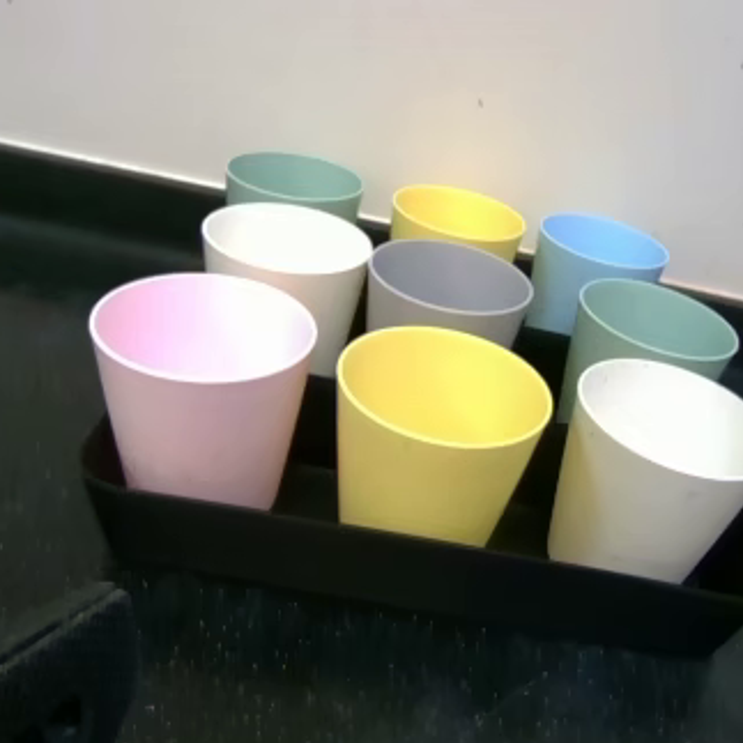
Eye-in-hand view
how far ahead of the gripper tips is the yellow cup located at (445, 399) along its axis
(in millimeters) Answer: 194 mm.
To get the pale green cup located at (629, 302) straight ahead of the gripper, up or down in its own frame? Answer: Down.
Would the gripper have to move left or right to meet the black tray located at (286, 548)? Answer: Left.
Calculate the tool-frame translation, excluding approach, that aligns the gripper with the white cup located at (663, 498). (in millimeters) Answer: Right 63 mm and down 64 mm.
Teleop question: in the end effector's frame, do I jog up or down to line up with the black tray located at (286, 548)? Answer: Down.
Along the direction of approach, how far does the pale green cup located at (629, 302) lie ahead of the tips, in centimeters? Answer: 29.0 cm.
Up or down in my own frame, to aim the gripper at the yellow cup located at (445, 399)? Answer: Down.
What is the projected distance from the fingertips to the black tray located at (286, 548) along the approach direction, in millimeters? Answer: 141 mm.
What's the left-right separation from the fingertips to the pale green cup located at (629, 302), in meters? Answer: Right 0.070 m.
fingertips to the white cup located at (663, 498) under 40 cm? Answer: Yes.
